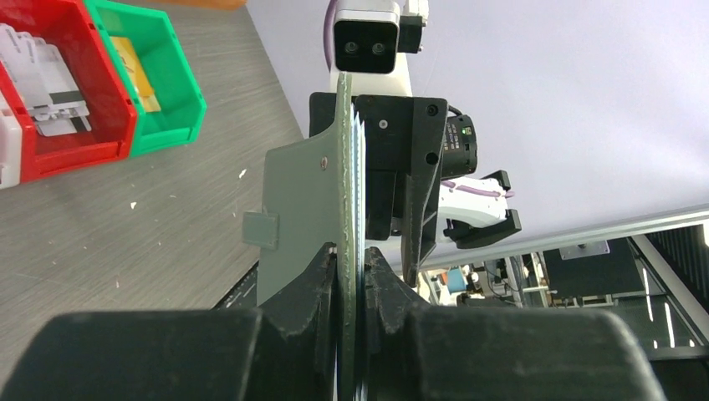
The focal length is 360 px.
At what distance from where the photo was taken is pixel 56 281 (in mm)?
383

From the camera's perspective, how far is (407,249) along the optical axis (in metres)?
0.199

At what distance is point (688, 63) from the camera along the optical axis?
69.4 cm

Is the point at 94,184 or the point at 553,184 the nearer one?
the point at 94,184

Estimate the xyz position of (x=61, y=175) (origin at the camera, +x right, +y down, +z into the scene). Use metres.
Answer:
(-0.337, -0.031, 0.412)

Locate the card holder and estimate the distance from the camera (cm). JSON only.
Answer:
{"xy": [293, 192], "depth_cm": 18.8}

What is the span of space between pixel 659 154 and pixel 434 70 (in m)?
0.514

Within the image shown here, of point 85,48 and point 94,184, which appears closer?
point 85,48

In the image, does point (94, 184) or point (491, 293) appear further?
point (491, 293)

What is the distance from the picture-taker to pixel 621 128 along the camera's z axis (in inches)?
30.03

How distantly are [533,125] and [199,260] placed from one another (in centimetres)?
73.6

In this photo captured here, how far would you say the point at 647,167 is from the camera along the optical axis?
2.563 ft

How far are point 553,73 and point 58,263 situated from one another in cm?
89.3

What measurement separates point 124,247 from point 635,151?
970 millimetres

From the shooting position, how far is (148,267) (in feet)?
1.567

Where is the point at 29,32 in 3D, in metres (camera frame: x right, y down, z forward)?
(-0.368, -0.193, 0.406)

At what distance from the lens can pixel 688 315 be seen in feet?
11.421

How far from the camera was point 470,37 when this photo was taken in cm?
76.6
